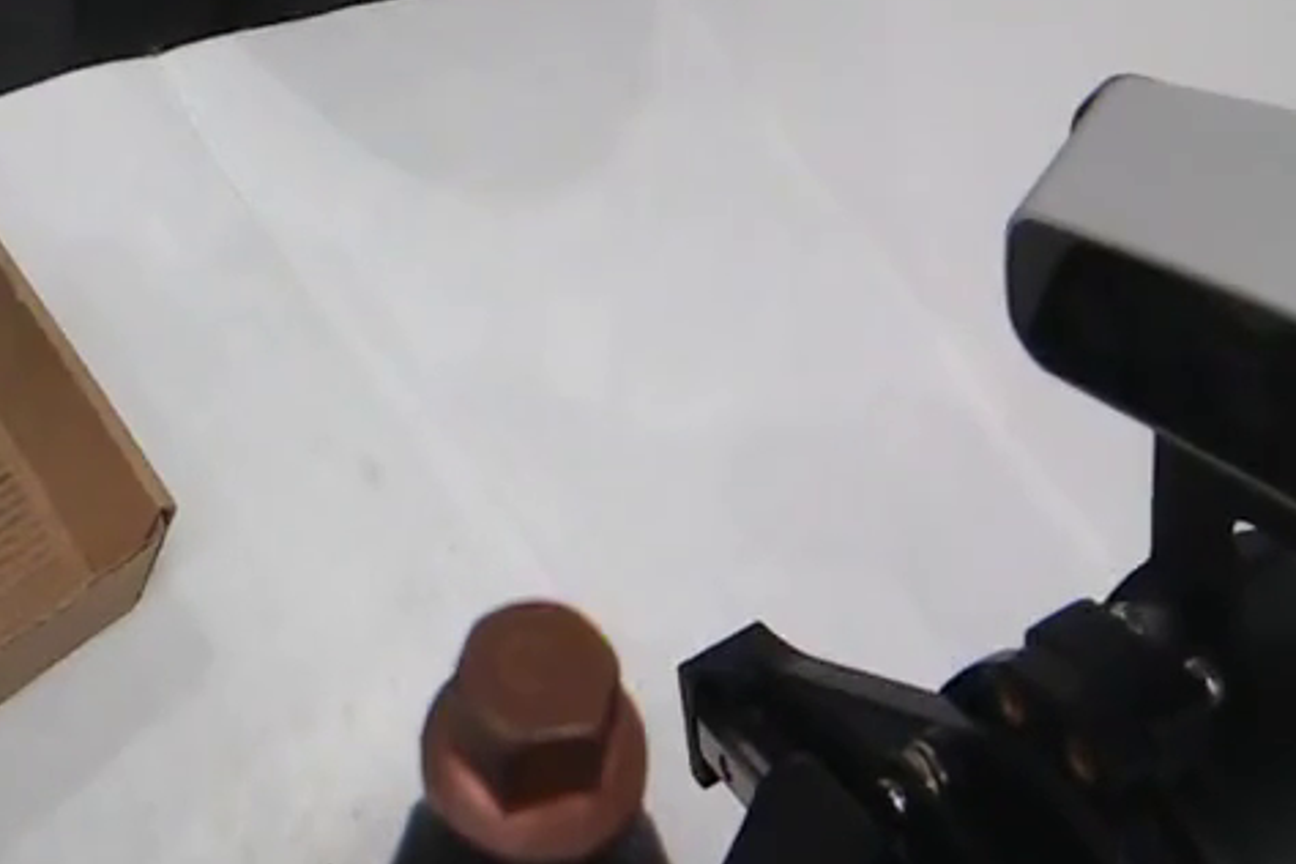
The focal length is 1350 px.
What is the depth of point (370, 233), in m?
0.52
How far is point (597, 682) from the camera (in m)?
0.10
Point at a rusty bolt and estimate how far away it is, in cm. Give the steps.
Location: (534, 745)
Edge pixels: (533, 602), (533, 862)
Span in the image = 862 − 602 = 260 px
Physical span ≈ 1.9 cm
Distance = focal length × physical span / span in the image = 1350 × 1.9 / 260 = 9.9 cm
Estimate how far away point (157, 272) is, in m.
0.46
